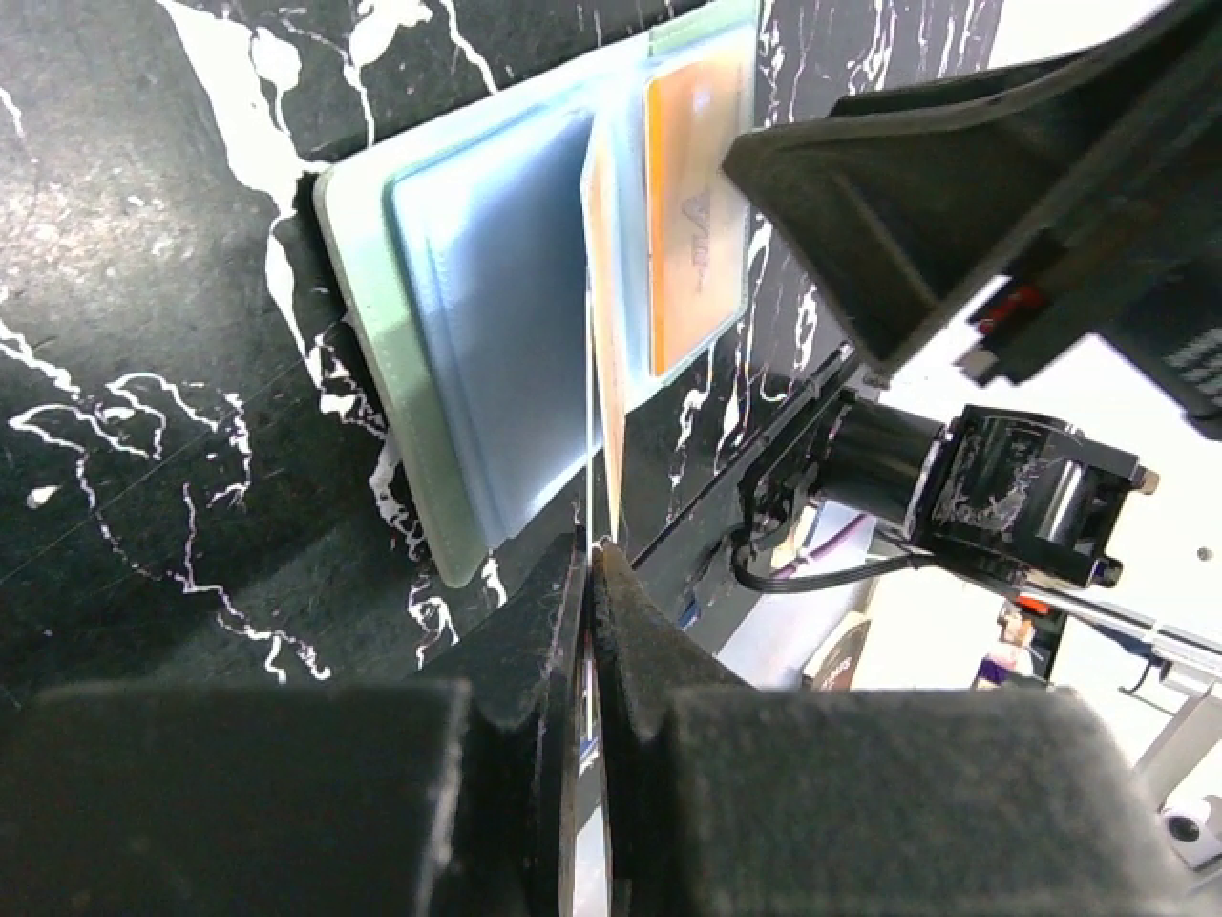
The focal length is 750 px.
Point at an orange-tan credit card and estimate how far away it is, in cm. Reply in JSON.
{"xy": [697, 211], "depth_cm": 22.0}
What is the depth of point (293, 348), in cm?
13.3
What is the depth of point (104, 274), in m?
0.10
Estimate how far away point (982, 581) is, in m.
0.37
